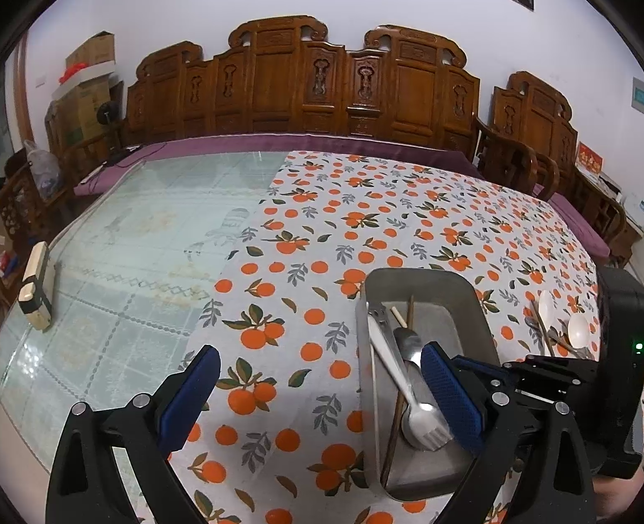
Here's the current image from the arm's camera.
Operator: Next: depth of pixel (395, 249) minus depth of pixel (304, 290). Answer in cm.
Robot: about 6.0 centimetres
Operator: In this picture, how far from the camera is pixel (104, 267)? Answer in cm.
Robot: about 31.3 centimetres
Operator: Give the depth of pixel (386, 225) relative to the camera. Answer in cm.
Robot: about 39.5 centimetres
